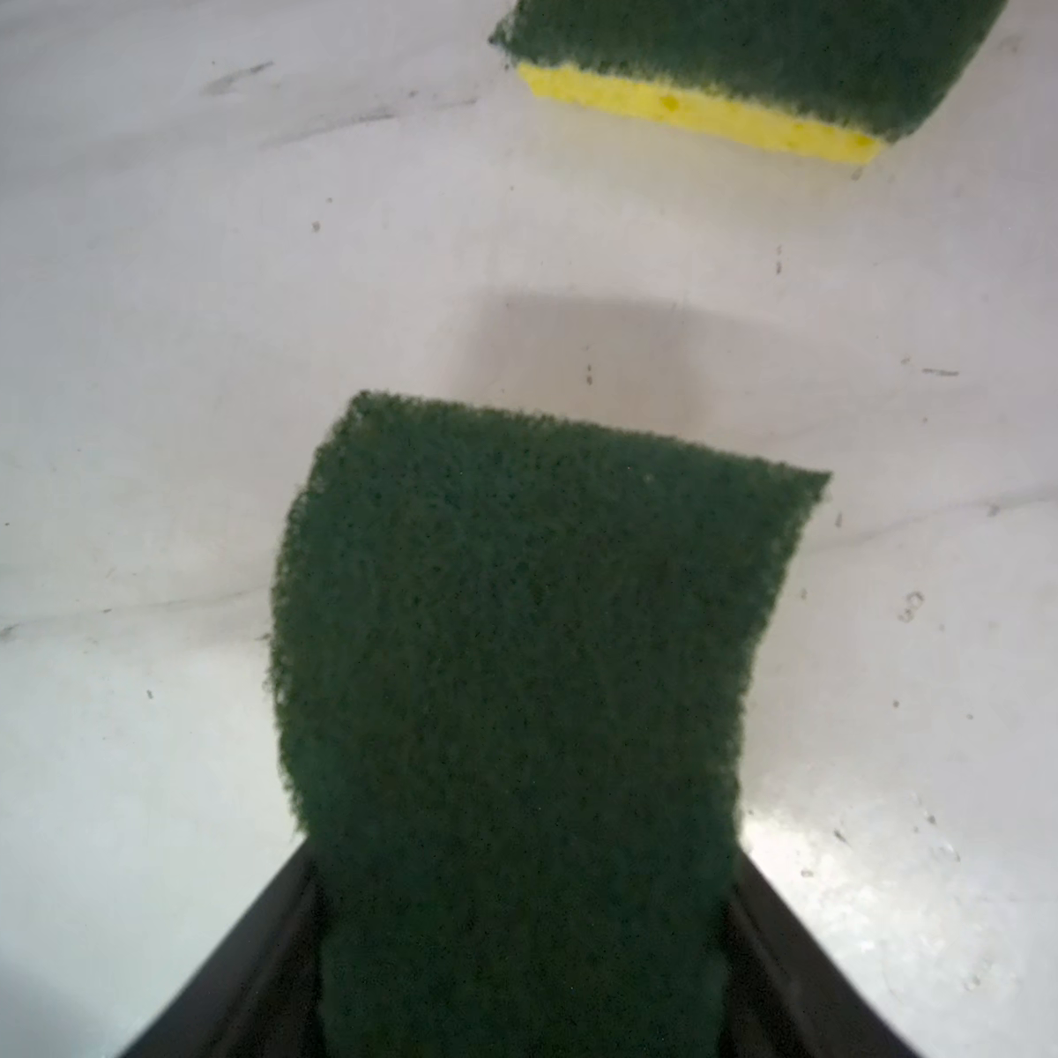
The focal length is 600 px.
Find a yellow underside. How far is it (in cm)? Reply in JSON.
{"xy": [687, 108], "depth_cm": 10.1}
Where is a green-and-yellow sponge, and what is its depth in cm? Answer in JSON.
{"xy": [822, 78], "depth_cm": 8.8}
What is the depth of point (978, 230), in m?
0.10
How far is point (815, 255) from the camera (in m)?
0.11
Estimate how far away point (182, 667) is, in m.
0.14
